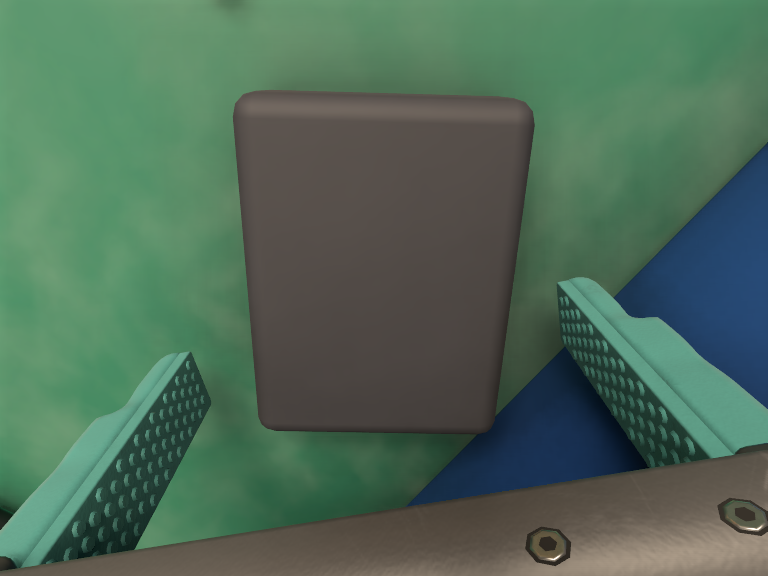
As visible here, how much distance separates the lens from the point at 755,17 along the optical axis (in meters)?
0.136

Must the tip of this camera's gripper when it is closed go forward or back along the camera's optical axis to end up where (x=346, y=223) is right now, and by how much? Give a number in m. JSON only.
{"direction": "back", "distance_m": 0.025}

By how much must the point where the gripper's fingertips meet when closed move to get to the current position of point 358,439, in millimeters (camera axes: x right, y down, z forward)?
(-7, 41, 39)

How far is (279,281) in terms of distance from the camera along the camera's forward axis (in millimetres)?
133

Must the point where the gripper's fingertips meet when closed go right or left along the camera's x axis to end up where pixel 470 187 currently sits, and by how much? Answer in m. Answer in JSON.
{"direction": "right", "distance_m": 0.024}

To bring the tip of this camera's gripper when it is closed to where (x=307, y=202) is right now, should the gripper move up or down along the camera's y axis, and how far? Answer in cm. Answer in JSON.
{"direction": "up", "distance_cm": 3.9}

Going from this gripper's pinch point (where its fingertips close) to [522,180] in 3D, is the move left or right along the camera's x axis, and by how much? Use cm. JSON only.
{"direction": "right", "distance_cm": 3.7}

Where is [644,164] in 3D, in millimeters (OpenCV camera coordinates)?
(80, -38, 151)

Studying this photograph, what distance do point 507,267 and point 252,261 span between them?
6.8 centimetres

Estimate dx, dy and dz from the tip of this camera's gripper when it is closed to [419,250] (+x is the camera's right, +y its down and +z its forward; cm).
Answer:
(1.2, -2.7, -2.2)

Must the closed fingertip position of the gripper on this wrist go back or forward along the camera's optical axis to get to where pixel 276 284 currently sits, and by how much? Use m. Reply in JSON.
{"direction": "back", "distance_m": 0.018}

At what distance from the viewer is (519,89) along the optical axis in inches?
5.63

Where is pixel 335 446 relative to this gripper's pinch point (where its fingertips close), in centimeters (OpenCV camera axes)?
(-1.6, 4.4, 4.0)

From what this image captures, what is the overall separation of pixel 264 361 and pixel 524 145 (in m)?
0.091

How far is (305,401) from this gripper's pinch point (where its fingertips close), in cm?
2.7

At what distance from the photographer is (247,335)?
6.81 inches

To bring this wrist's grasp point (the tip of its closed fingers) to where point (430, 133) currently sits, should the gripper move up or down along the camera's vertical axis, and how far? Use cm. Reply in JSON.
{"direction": "up", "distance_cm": 5.5}

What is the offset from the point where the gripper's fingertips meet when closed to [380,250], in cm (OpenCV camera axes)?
(0.2, -2.7, -2.2)

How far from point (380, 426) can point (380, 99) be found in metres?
0.094

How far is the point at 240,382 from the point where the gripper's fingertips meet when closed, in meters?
0.060
